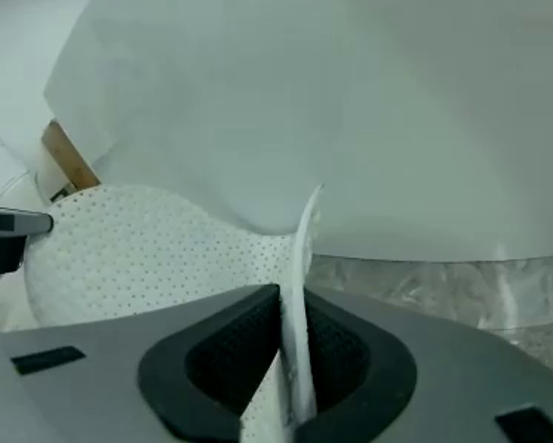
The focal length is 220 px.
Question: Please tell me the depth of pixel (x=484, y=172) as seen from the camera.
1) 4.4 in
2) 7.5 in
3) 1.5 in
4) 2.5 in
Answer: 2) 7.5 in

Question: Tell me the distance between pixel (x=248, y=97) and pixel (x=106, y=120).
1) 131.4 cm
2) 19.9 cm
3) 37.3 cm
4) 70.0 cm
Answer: 3) 37.3 cm

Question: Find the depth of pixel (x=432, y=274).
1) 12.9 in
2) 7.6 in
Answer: 1) 12.9 in

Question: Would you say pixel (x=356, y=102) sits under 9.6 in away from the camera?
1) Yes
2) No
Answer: 1) Yes

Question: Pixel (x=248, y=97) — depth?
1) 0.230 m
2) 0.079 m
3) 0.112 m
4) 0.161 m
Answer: 1) 0.230 m

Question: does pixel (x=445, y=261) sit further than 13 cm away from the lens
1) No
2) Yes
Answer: 2) Yes

